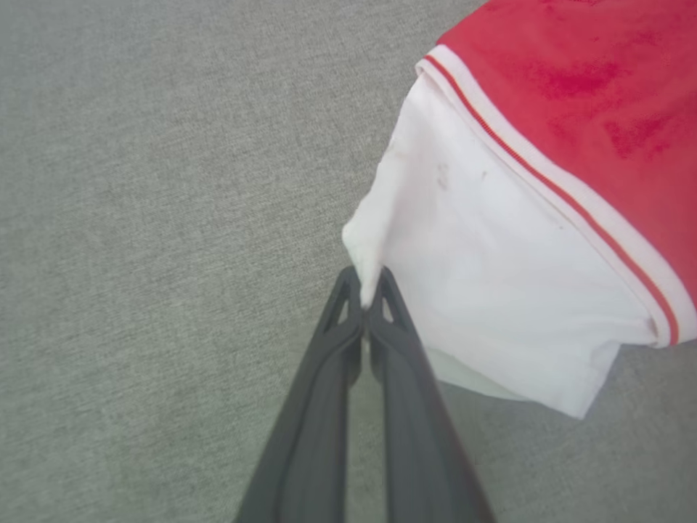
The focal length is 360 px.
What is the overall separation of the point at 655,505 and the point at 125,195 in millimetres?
258

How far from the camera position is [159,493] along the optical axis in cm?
13.5

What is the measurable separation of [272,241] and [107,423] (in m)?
0.093

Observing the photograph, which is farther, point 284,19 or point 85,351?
point 284,19

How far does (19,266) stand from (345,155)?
0.492ft

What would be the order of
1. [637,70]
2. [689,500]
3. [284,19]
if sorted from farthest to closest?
[284,19]
[637,70]
[689,500]

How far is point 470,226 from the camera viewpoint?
0.459ft

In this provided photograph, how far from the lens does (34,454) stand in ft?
0.460

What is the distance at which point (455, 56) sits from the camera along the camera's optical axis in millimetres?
160

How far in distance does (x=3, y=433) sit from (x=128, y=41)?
0.645ft

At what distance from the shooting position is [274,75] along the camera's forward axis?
0.178m

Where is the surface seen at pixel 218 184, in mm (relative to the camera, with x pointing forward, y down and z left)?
(162, -35, 58)

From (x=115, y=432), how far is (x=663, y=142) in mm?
257

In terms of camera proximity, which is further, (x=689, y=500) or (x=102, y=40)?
(x=102, y=40)

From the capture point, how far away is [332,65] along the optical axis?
0.581 feet

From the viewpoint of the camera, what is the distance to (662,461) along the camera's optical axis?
0.424ft

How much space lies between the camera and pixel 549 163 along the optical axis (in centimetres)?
14.3

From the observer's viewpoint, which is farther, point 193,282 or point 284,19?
point 284,19

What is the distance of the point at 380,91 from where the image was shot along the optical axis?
17.0 centimetres

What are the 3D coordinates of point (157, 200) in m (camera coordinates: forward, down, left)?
(0.163, -0.028, 0.084)

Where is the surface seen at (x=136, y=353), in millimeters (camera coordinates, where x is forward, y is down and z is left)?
(146, 36, 83)

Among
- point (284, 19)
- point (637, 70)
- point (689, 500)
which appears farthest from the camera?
point (284, 19)

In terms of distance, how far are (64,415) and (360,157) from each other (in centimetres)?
15.8
